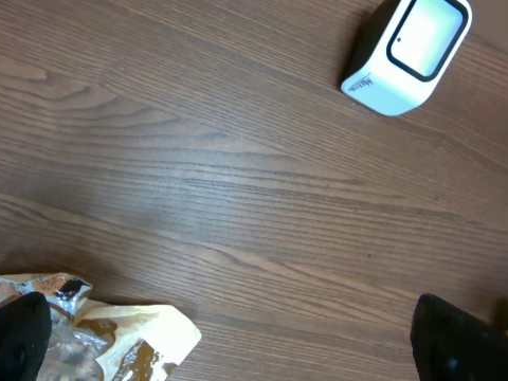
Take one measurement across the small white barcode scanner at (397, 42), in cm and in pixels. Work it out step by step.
Physical span ≈ 10.5 cm
Edge pixels: (366, 24), (445, 70)
Apparent span = √((445 - 366)² + (70 - 24)²) = 91 px
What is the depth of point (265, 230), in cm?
39.2
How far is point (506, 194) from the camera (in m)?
0.51
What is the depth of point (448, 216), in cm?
47.1
